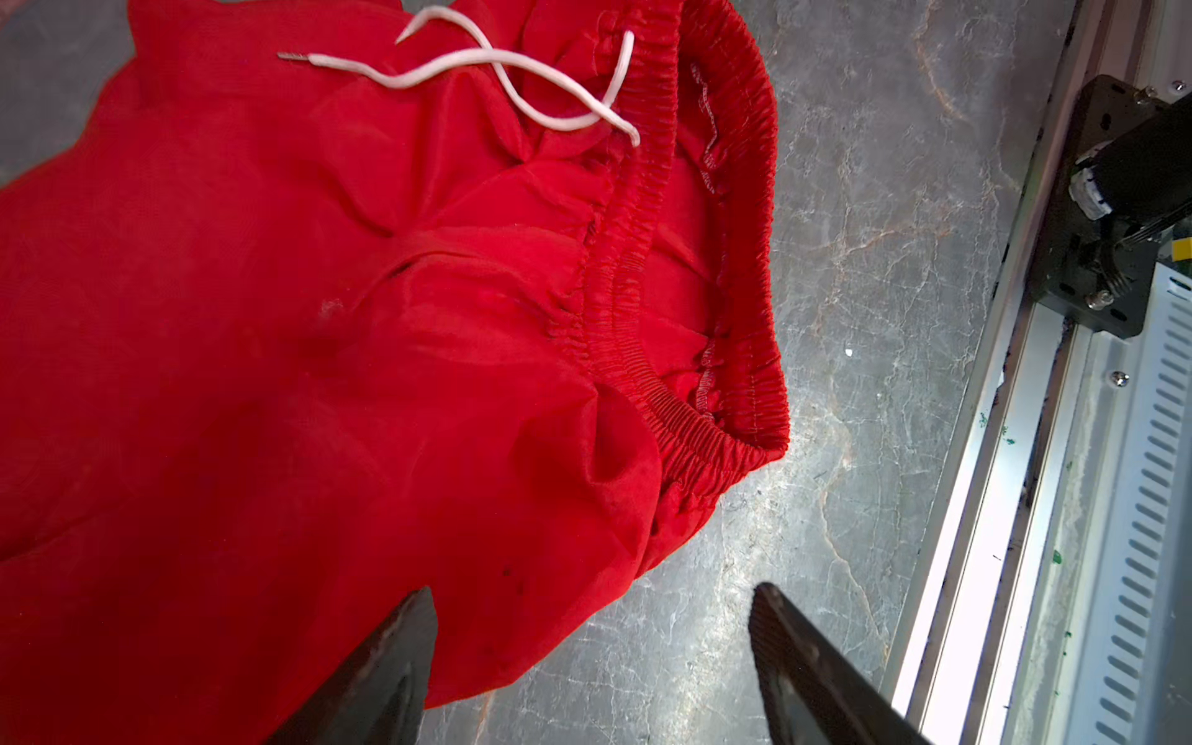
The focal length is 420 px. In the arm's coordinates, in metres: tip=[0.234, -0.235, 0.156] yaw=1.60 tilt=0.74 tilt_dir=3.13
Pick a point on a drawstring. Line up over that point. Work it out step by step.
Drawstring: at (486, 55)
Spot straight below the gripper: (580, 556)
Error right in the picture ≈ -0.055 m
Error up in the picture ≈ 0.253 m
Picture right, in the arm's axes = (cos(yaw), sin(yaw)) = (cos(1.60), sin(1.60)) = (-0.029, 1.000)
Picture up, in the arm's axes = (-sin(yaw), cos(yaw)) = (-1.000, -0.029)
Move = error right * picture right + error up * picture up = -0.055 * (-0.029, 1.000) + 0.253 * (-1.000, -0.029) = (-0.251, -0.062) m
Goal = tip + move = (0.234, -0.235) + (-0.251, -0.062) = (-0.017, -0.297) m
Length of the move = sqrt((-0.251)^2 + (-0.062)^2) = 0.259 m
Lined up to begin with (within 0.02 m)? 0.259 >= 0.02, so no
